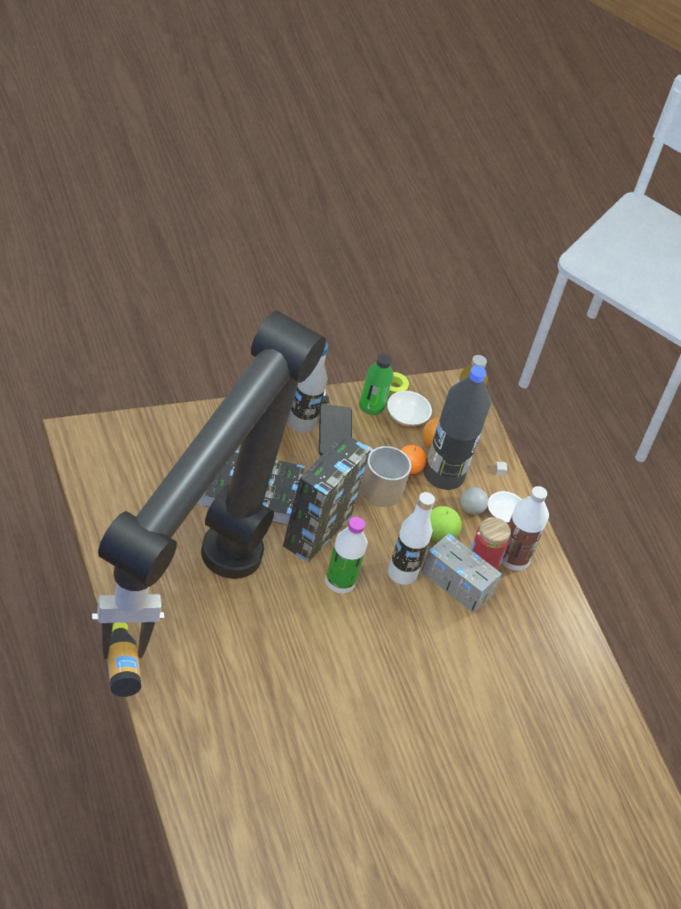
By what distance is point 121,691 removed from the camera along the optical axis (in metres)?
3.464

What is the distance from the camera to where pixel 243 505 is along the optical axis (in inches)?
143.45

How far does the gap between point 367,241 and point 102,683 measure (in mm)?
1733

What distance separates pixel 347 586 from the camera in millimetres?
3774

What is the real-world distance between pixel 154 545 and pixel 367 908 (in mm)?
729

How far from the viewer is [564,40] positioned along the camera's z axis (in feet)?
21.132

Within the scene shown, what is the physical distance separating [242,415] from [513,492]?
0.885 metres

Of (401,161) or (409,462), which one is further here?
(401,161)

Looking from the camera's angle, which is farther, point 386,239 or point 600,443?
point 386,239

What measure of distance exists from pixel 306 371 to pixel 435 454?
0.615 meters

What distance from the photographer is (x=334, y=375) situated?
5247mm

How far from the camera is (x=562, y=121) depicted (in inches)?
242.33

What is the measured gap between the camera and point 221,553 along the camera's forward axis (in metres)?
3.755

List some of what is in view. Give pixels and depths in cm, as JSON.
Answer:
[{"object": "box", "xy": [461, 573], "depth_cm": 378.2}]

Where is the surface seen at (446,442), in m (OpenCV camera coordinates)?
(0.213, -0.024, 3.915)

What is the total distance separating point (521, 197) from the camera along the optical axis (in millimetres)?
5875

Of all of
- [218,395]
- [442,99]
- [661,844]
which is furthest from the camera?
[442,99]

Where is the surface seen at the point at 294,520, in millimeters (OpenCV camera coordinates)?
(-88, 128, 3768)
